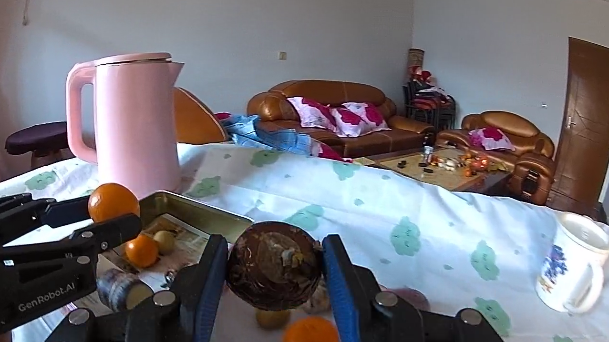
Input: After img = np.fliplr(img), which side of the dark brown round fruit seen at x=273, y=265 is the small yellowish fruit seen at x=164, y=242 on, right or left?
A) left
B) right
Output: B)
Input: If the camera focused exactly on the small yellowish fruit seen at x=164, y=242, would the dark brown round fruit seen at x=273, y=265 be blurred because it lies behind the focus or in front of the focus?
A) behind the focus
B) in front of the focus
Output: B)
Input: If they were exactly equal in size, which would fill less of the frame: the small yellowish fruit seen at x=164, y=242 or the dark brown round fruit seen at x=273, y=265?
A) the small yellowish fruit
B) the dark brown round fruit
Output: A)
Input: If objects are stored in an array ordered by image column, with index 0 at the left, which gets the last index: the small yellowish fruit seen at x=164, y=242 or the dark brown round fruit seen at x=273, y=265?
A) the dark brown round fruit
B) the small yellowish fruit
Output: A)
